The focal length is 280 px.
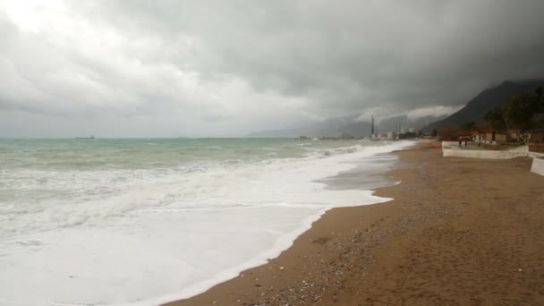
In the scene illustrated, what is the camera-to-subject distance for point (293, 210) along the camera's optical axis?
310 inches

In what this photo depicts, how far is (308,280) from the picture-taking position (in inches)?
145

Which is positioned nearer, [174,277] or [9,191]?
[174,277]

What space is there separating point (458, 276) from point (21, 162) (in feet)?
90.4

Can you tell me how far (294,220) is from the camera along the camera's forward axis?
270 inches

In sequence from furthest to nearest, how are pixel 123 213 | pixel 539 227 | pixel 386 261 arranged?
pixel 123 213 > pixel 539 227 > pixel 386 261

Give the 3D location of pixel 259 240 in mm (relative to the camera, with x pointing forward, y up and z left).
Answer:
(5500, -1736, 258)

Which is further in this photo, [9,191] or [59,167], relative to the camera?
[59,167]

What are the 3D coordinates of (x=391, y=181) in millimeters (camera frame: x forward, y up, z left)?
(13219, -1348, -5714)

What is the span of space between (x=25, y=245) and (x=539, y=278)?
8.33 meters

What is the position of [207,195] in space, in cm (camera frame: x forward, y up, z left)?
(1039, -160, 244)

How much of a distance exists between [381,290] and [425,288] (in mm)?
544

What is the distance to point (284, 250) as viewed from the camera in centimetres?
493

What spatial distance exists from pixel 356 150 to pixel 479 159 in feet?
86.8

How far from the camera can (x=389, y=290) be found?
134 inches

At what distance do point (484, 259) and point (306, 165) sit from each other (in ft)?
59.8

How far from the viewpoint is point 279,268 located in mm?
4145

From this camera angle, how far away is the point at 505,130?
57.9 meters

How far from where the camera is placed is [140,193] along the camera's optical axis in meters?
10.4

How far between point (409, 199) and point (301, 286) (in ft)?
21.3

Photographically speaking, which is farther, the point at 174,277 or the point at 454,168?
the point at 454,168

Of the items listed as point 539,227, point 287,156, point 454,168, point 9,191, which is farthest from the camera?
point 287,156

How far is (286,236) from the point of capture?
5.66 m
